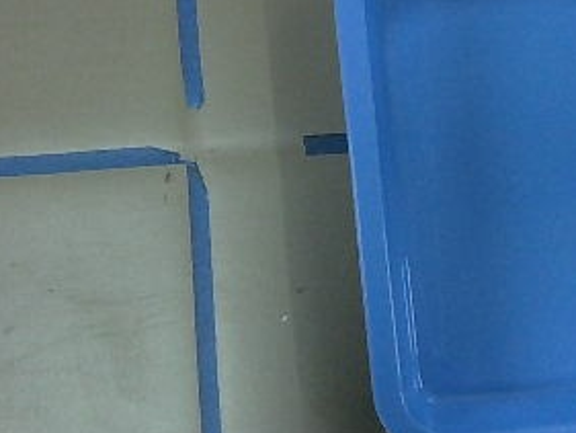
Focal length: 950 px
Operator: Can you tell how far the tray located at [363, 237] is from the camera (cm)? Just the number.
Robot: 46.0
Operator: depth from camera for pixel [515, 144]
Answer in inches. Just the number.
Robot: 19.1
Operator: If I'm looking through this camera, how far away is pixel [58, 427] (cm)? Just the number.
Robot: 50.7
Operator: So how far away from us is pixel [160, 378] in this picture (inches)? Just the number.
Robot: 19.8
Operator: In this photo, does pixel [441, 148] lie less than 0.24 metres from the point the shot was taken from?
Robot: No
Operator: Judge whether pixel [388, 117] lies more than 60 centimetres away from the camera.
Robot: No
